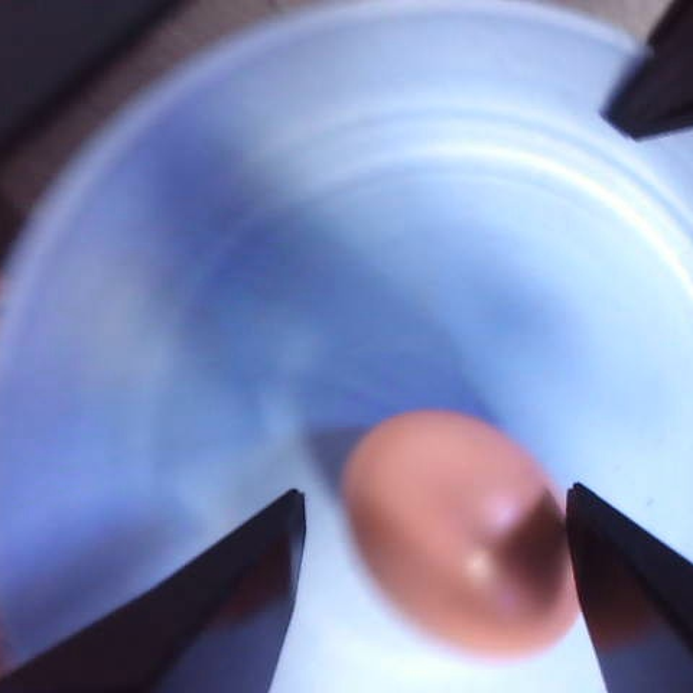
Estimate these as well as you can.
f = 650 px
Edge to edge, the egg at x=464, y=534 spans four centimetres.
